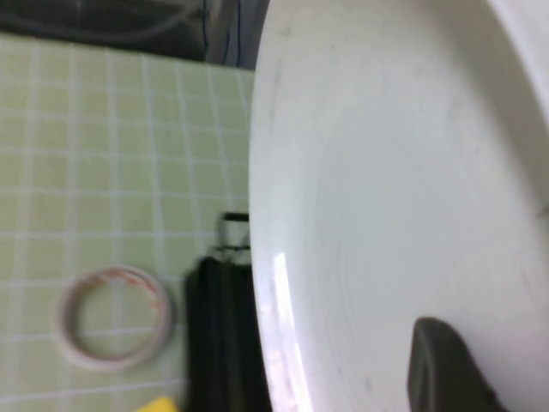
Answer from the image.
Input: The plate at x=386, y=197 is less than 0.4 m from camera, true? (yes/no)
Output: yes
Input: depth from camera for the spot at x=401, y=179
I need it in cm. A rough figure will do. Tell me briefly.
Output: The spot at x=401, y=179 lies at roughly 17 cm from the camera.
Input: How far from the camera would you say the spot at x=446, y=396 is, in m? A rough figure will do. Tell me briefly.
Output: The z-distance from the camera to the spot at x=446, y=396 is 0.09 m.
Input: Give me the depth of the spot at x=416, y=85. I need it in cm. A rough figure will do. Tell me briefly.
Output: The z-distance from the camera to the spot at x=416, y=85 is 15 cm.
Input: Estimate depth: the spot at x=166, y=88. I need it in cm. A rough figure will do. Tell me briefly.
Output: Along the camera's viewing axis, the spot at x=166, y=88 is 62 cm out.
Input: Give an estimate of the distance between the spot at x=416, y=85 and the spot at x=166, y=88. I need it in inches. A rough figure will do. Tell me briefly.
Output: The distance from the spot at x=416, y=85 to the spot at x=166, y=88 is 20 in.
